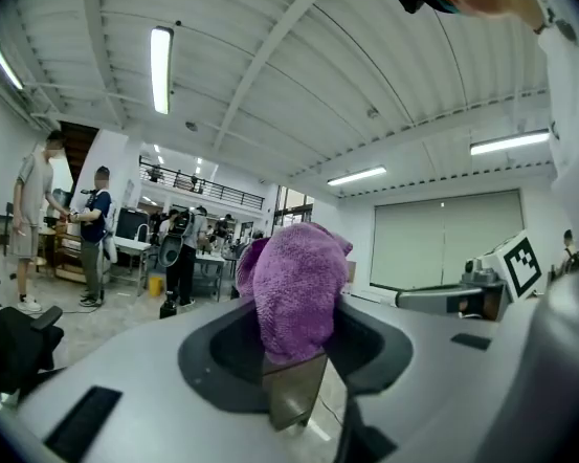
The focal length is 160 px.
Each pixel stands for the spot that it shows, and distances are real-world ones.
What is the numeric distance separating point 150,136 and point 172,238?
81.24 inches

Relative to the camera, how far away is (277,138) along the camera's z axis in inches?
93.48

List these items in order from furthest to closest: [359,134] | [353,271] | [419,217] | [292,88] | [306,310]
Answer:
1. [353,271]
2. [419,217]
3. [359,134]
4. [292,88]
5. [306,310]

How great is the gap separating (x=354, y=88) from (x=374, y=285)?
405.6 centimetres

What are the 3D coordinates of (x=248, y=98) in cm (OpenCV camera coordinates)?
(-51.9, -166.4, 157.6)

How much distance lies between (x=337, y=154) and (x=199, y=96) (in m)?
2.38

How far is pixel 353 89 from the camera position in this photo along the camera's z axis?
1.26m

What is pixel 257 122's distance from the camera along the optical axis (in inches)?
78.80

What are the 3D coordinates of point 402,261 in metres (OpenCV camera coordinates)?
(2.667, 0.746, 3.287)

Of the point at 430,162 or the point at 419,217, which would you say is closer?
the point at 430,162

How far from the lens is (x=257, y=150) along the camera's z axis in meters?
2.78

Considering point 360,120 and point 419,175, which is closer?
point 360,120

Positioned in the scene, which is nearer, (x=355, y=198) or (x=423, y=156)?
(x=423, y=156)

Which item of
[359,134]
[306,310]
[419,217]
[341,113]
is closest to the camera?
[306,310]

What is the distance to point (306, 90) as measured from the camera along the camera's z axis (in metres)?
1.39

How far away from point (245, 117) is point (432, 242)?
4390 millimetres

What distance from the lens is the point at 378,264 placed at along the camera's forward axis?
3.73 metres

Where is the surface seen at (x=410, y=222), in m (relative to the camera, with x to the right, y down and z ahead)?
(2.913, -0.169, 3.262)

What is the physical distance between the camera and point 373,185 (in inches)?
141.12

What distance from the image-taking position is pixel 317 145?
240.6 cm

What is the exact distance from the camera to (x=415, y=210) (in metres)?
3.21

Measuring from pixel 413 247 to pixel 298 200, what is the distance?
3474mm

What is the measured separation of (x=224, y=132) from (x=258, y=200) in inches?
104.59
